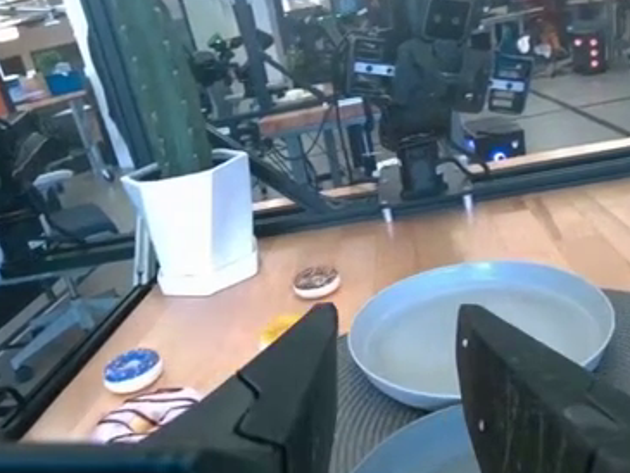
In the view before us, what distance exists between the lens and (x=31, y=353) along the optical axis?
285.0 cm

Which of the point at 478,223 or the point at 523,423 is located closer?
the point at 523,423

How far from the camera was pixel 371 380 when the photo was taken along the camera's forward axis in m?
0.379

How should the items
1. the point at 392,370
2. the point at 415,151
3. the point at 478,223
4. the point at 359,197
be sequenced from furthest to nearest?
the point at 359,197 → the point at 415,151 → the point at 478,223 → the point at 392,370

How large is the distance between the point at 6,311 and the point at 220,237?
338.9 cm

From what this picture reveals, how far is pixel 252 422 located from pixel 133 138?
0.681 metres

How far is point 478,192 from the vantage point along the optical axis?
729mm

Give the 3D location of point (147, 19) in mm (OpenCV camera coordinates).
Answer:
(-176, -229, 603)

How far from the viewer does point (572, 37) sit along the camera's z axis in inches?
150.48

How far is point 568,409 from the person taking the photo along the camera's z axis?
6.3 centimetres

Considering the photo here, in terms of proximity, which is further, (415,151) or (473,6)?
(415,151)

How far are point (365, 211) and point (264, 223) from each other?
14.2cm

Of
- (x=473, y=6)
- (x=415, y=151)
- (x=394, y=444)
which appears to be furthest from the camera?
(x=415, y=151)

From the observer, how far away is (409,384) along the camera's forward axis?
0.384 metres

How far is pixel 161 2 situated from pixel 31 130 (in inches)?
16.17

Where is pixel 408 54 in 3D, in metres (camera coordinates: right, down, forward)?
(0.094, -0.181, 0.553)

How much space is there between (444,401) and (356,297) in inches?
8.45

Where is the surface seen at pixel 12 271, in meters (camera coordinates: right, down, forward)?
(-0.460, 0.055, 0.876)

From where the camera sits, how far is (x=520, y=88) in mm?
565

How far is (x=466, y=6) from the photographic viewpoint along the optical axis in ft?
1.791

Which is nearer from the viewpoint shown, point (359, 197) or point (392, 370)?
point (392, 370)

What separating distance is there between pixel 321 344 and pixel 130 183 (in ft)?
1.922

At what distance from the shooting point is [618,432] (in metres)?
0.058
